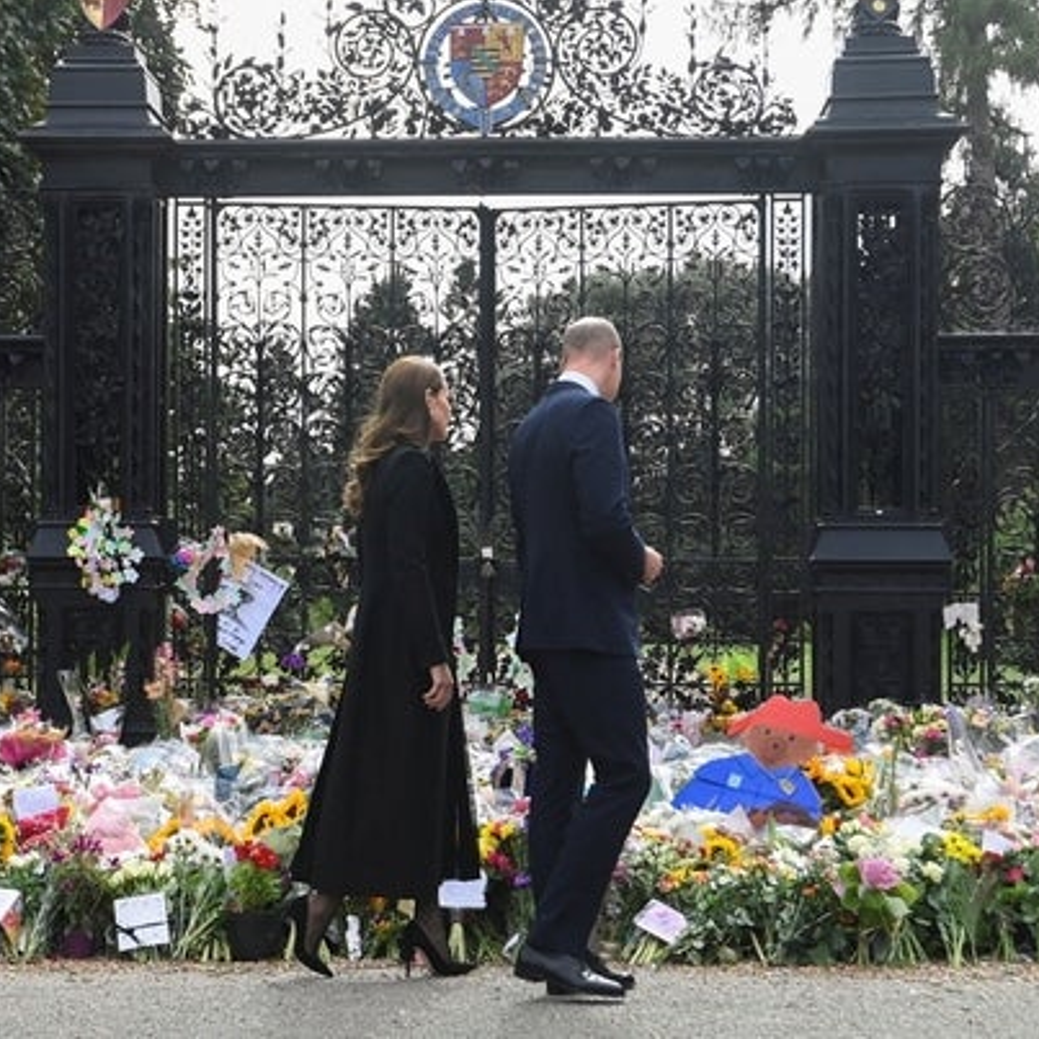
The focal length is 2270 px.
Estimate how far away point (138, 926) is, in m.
6.574
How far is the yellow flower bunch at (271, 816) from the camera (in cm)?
704.3
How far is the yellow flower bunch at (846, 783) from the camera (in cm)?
759.8
